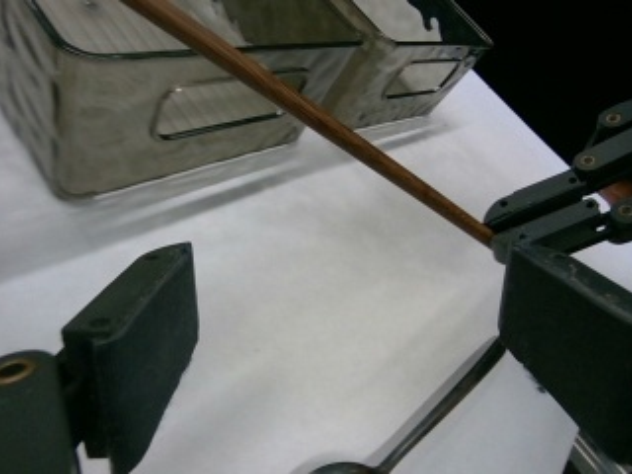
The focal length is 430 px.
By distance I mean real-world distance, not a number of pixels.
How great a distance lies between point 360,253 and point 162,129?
0.127 m

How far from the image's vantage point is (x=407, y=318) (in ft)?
0.781

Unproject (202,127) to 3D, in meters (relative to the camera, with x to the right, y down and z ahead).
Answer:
(-0.052, -0.051, 0.198)

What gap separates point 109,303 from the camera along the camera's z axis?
71 millimetres

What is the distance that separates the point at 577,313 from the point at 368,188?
21.8 centimetres

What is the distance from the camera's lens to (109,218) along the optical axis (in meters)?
0.188

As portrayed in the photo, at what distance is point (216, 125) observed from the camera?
0.203 meters

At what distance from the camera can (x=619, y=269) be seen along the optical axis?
38.5 cm

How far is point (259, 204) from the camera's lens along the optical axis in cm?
23.5

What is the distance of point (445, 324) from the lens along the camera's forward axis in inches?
9.82

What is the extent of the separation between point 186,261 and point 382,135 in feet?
0.892

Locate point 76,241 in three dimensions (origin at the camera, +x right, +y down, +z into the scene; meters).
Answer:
(-0.099, 0.002, 0.176)

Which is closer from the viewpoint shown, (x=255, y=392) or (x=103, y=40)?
(x=255, y=392)

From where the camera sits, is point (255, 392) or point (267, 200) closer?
point (255, 392)

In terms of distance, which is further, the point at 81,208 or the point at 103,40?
the point at 103,40

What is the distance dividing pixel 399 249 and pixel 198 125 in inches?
5.56

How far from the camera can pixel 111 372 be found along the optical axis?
63mm
